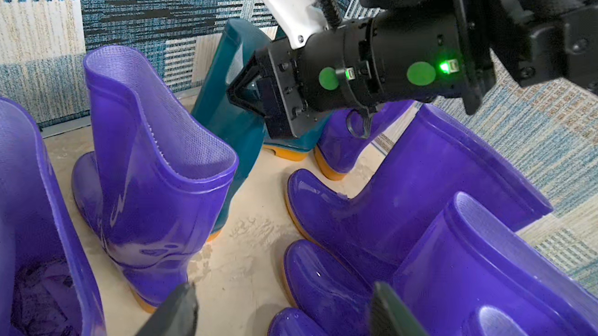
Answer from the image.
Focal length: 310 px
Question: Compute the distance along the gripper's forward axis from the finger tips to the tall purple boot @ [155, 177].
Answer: 113mm

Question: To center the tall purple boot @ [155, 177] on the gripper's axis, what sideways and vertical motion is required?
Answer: left: 91mm and down: 39mm

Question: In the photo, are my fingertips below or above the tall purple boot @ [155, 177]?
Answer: below

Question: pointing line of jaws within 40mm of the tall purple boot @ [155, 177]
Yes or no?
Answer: no

